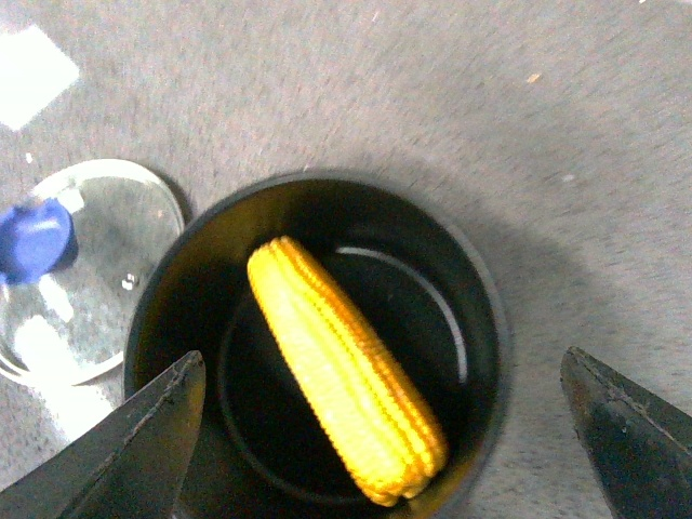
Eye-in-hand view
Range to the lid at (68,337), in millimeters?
Approx. 290 mm
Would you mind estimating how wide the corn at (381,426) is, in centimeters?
Approx. 4.7 cm
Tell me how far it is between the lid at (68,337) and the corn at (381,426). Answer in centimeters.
Approx. 22.7 cm
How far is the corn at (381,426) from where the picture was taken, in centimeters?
Approx. 19.5 cm
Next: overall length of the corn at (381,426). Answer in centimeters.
Approx. 14.7 cm
